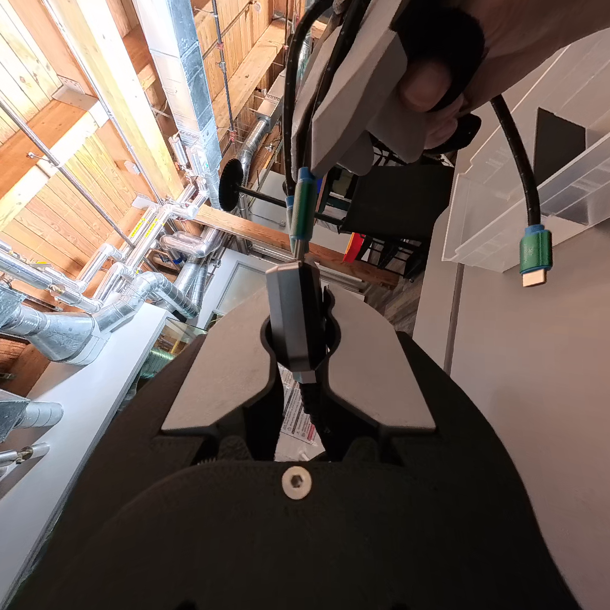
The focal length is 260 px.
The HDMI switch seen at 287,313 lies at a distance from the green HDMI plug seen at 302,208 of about 0.06 m.
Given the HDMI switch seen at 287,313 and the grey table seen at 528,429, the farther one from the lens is the grey table.
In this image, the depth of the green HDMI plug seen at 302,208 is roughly 0.12 m.
